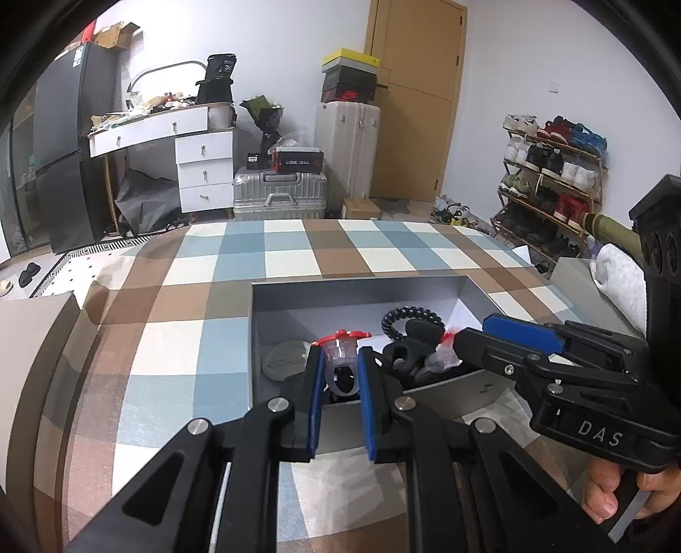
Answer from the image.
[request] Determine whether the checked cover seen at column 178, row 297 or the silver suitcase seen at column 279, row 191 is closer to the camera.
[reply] The checked cover
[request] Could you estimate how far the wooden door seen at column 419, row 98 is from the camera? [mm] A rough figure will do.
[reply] 1633 millimetres
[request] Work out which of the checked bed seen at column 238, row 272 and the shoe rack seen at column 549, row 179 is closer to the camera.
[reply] The checked bed
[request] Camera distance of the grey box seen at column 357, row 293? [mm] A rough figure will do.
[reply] 194 millimetres
